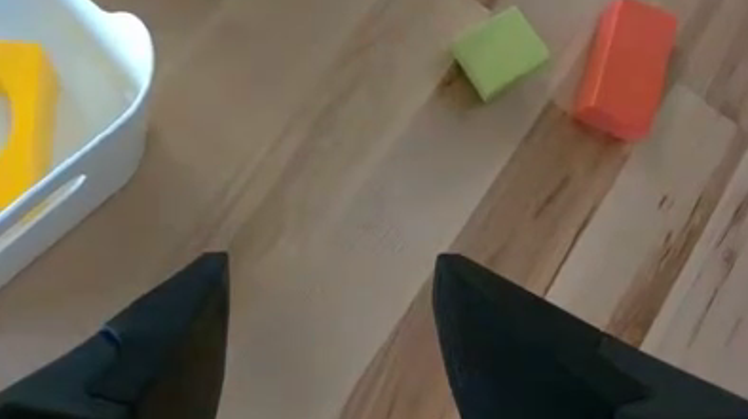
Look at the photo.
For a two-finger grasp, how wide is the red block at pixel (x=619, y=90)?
3.2 cm.

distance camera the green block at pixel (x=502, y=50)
26.2 cm.

